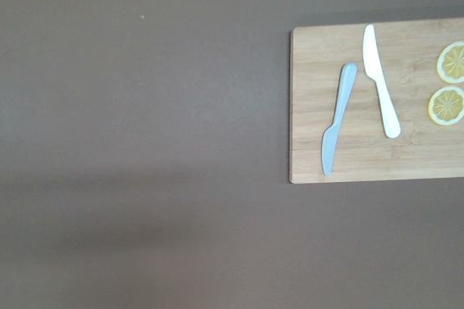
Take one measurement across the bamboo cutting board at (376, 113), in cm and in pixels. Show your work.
Real size ≈ 24.0 cm
Opposite edges: (373, 24), (379, 180)
Apparent size = sqrt((379 - 373)^2 + (180 - 24)^2) = 156 px
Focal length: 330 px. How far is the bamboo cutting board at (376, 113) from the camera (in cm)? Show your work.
Depth = focal length * real size / apparent size = 330 * 24.0 / 156 = 50.8 cm
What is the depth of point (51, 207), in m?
0.569
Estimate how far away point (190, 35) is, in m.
0.507
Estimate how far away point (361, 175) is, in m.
0.534
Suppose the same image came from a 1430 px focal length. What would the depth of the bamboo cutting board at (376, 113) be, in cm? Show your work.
Depth = focal length * real size / apparent size = 1430 * 24.0 / 156 = 220.0 cm
